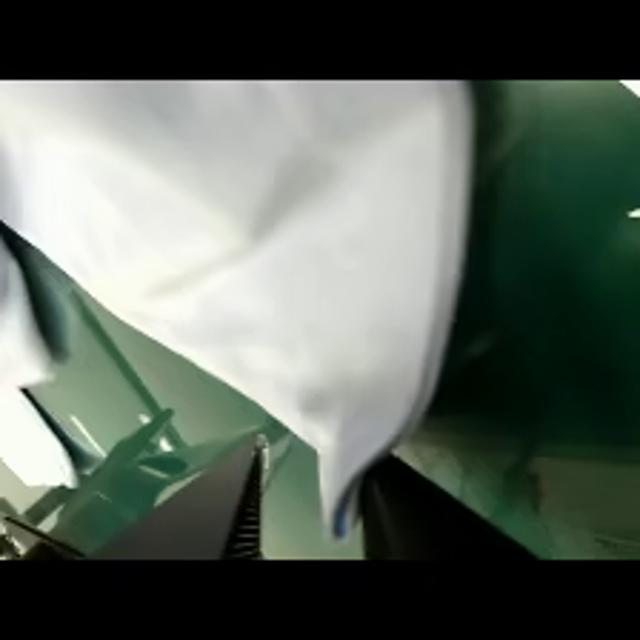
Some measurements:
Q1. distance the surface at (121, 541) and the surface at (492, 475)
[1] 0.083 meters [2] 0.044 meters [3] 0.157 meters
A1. [1]

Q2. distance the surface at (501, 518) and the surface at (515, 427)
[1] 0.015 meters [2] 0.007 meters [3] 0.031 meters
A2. [3]

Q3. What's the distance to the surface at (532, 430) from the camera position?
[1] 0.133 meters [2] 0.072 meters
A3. [1]

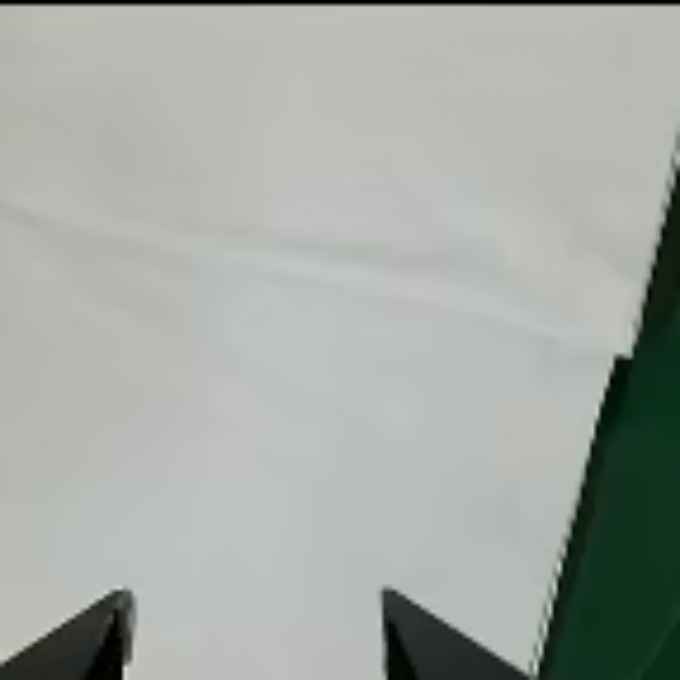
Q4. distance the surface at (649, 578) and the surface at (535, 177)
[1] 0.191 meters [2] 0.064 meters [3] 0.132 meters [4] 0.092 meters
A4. [3]

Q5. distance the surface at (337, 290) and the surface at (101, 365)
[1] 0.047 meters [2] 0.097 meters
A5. [2]

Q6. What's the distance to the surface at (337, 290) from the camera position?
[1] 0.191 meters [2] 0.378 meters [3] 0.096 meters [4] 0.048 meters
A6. [2]

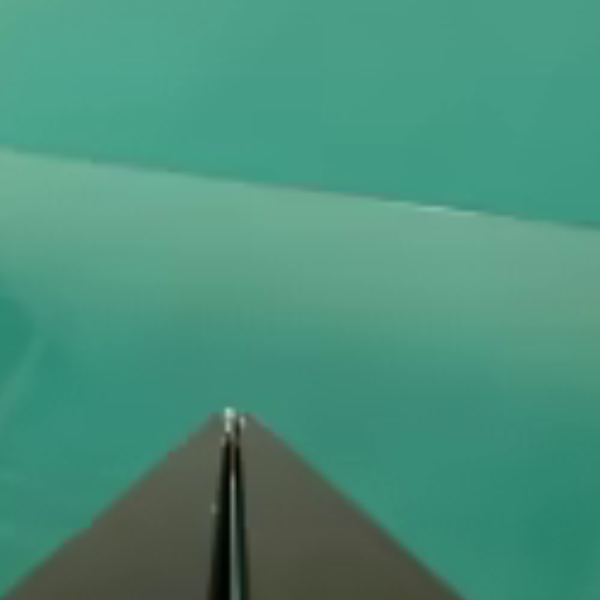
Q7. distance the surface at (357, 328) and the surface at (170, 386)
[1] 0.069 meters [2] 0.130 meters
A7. [2]

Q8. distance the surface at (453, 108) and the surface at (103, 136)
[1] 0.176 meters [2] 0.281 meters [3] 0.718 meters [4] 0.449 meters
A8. [2]

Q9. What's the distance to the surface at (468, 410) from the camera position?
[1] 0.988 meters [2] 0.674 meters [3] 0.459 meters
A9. [2]

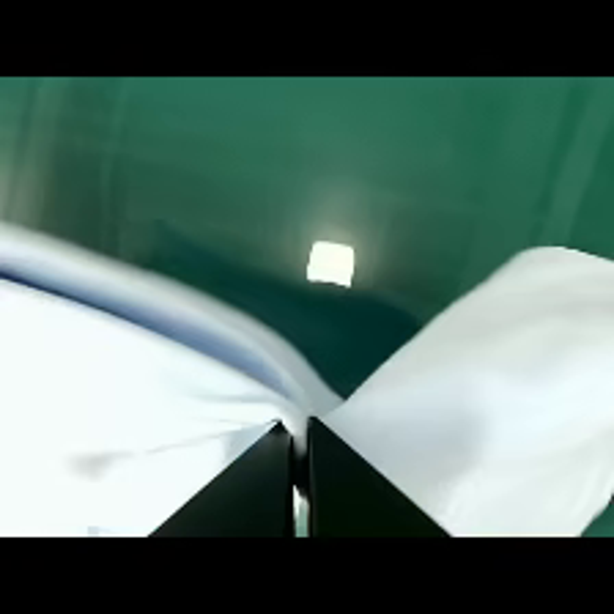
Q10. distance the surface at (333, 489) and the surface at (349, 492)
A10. 0.004 meters

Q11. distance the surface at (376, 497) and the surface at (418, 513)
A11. 0.009 meters

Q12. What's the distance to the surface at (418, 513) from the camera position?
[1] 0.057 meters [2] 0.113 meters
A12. [2]

